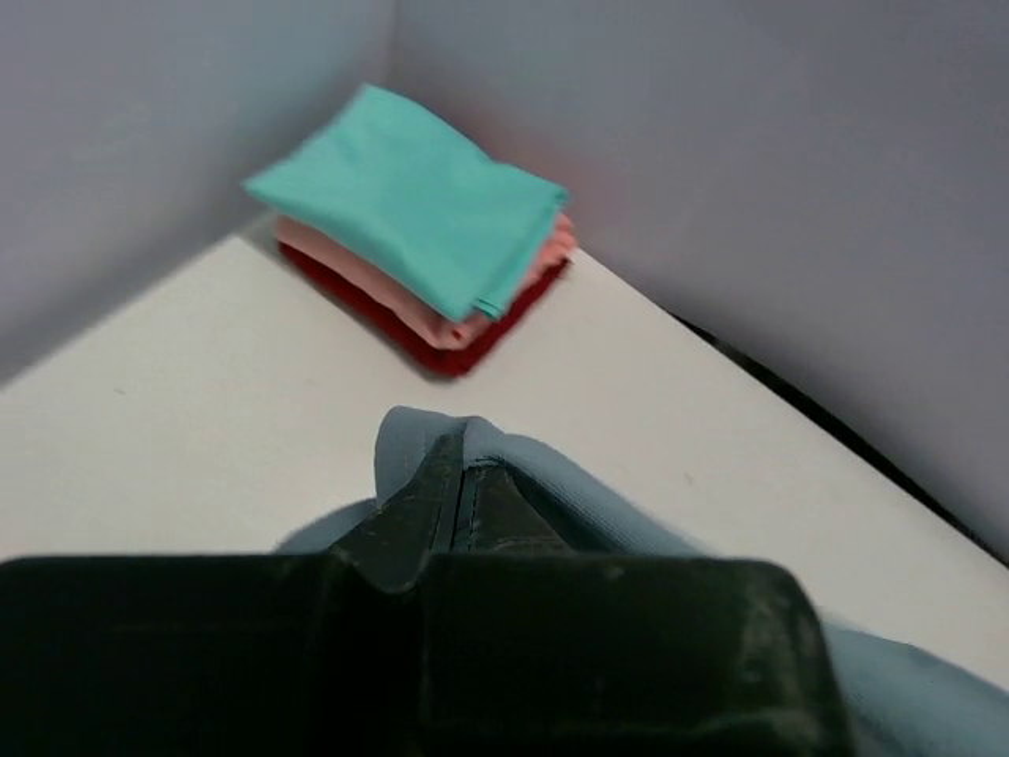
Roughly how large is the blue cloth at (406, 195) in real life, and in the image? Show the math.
Actual size ≈ 24.9 cm
Endpoints: (308, 139), (528, 266)
Apparent size = √((528 − 308)² + (266 − 139)²) = 254 px
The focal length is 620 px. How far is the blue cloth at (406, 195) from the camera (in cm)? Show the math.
Distance = focal length × actual size / apparent size = 620 × 24.9 / 254 = 60.8 cm
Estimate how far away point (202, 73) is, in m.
0.500
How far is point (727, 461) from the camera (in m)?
0.642
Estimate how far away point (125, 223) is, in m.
0.531
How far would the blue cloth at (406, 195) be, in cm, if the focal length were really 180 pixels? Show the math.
Distance = focal length × actual size / apparent size = 180 × 24.9 / 254 = 17.6 cm
